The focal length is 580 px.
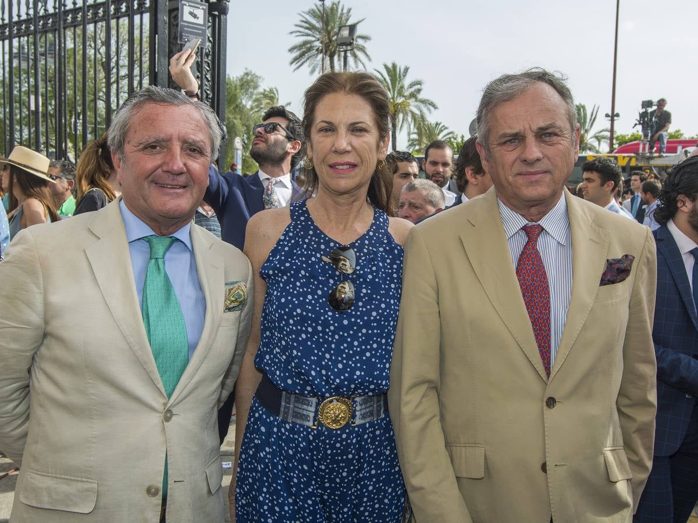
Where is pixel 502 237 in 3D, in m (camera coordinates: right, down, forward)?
(0.55, -0.08, 2.09)

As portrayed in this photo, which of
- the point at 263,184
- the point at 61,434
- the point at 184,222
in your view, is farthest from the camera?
the point at 263,184

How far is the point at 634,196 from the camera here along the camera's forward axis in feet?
43.2

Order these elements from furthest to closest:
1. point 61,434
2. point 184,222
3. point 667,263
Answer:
1. point 667,263
2. point 184,222
3. point 61,434

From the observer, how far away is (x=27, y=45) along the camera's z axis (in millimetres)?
6574

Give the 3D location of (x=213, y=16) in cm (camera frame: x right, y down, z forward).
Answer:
(-119, -216, 506)

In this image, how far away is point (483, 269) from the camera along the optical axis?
2031 millimetres

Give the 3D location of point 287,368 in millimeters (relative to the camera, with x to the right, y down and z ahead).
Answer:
(-219, 383, 2053)

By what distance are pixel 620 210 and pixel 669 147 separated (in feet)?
63.6

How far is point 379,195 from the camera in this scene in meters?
2.52

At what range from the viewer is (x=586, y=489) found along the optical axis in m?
2.01

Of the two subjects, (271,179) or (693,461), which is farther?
(271,179)

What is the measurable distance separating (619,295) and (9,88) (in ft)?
23.1

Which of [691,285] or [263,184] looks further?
[263,184]

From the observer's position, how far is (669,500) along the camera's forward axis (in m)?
2.99

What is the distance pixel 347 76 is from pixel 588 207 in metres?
1.06

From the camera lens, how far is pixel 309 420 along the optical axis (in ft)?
6.66

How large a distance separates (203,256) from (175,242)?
119mm

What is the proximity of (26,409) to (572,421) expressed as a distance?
1.83 m

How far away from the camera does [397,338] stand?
6.95ft

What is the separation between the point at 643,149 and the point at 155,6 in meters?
19.8

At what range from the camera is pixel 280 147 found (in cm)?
432
